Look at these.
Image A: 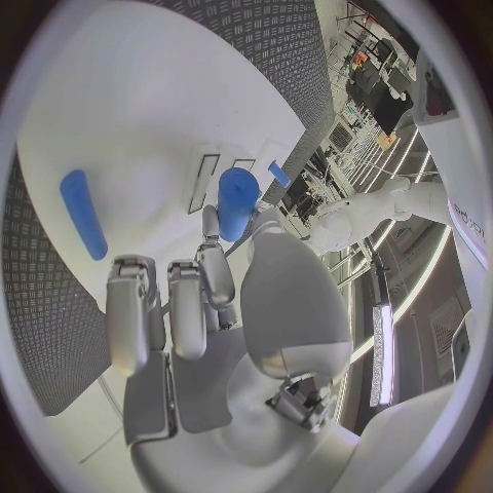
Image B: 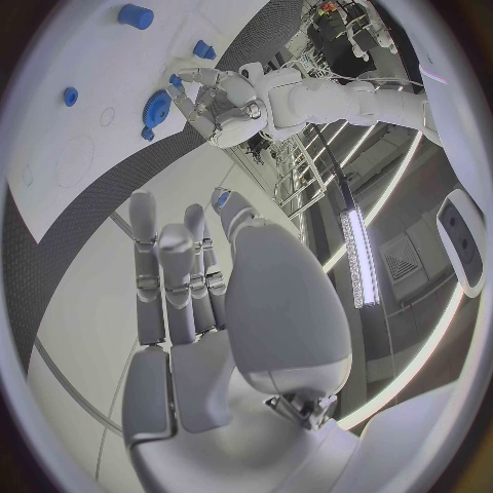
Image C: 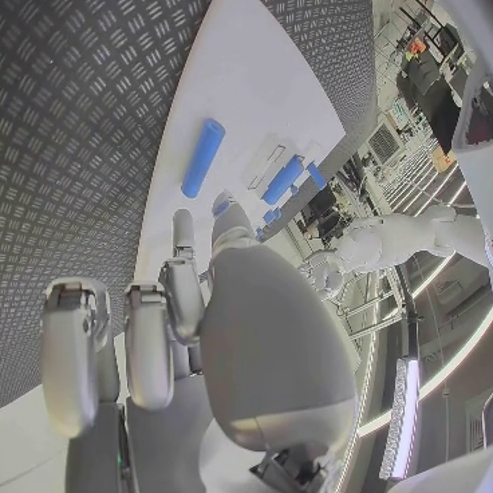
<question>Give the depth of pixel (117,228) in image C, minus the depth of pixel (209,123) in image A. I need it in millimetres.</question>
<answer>35 mm</answer>
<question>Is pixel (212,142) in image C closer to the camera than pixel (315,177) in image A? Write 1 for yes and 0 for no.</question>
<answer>1</answer>
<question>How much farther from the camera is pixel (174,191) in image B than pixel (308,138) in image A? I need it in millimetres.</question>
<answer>638 mm</answer>
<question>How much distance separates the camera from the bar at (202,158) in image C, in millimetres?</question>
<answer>113 mm</answer>
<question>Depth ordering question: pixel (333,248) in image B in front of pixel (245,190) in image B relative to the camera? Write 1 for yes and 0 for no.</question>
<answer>0</answer>
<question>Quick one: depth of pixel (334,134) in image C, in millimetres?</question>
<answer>292 mm</answer>
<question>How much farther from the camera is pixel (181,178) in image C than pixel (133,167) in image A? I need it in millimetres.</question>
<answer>70 mm</answer>
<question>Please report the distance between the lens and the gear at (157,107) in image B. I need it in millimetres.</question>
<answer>160 mm</answer>
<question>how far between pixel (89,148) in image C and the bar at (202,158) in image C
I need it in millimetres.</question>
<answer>70 mm</answer>
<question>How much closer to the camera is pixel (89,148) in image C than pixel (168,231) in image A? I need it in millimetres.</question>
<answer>76 mm</answer>
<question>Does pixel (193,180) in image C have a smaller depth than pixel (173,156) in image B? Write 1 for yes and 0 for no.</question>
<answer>1</answer>
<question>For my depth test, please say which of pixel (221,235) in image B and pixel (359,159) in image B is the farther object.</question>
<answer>pixel (359,159) in image B</answer>
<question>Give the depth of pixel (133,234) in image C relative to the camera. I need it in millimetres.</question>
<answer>145 mm</answer>
